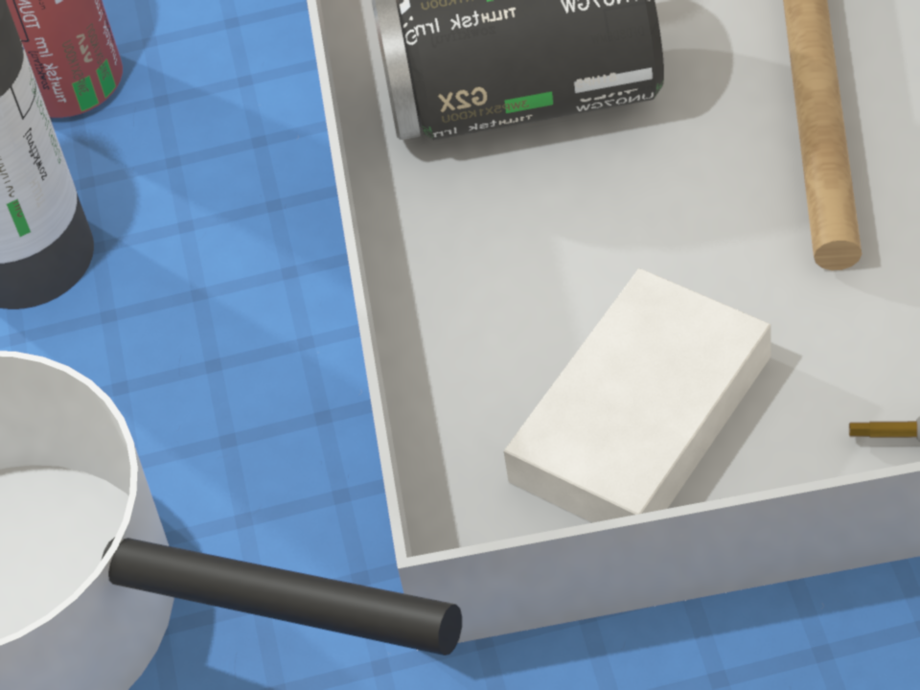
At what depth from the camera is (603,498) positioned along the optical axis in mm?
1052

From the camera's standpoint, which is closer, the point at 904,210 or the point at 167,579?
the point at 167,579

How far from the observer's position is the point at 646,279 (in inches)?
44.44

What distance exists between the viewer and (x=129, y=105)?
128.7cm

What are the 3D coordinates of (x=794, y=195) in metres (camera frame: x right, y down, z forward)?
(0.181, -0.081, 1.190)

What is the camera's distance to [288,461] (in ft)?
3.68

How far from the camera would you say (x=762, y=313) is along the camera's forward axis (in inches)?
45.03

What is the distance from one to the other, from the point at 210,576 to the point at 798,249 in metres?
0.39

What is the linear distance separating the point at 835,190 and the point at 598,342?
0.519 feet

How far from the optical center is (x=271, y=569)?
0.96 meters

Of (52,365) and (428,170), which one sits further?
(428,170)

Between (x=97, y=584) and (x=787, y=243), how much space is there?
1.368ft

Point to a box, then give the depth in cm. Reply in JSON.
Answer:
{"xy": [638, 402], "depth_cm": 108.3}

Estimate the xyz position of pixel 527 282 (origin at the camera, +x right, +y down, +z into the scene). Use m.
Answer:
(0.036, -0.033, 1.173)

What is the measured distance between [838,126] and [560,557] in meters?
0.32

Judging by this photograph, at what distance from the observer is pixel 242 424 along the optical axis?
1140mm

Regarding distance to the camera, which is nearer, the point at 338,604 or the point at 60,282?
the point at 338,604

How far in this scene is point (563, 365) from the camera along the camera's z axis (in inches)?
44.76
